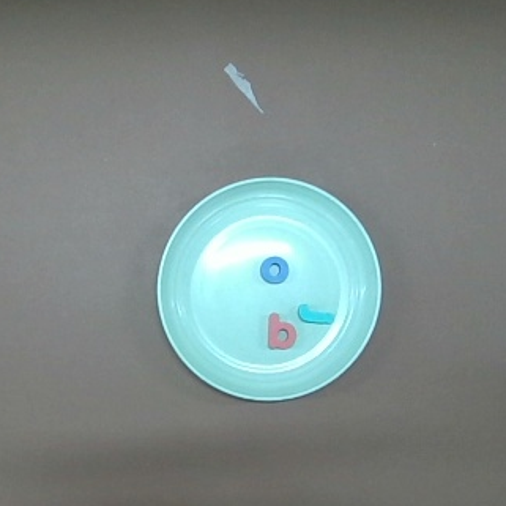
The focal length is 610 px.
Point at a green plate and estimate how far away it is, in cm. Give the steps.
Pixel: (268, 271)
Edges: (158, 289), (380, 289)
Apparent size = 380 - 158 = 222 px
Physical size ~ 19.6 cm
Depth = focal length * physical size / apparent size = 610 * 19.6 / 222 = 53.9 cm
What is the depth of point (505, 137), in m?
0.55
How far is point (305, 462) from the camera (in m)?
0.57
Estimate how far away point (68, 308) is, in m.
0.57
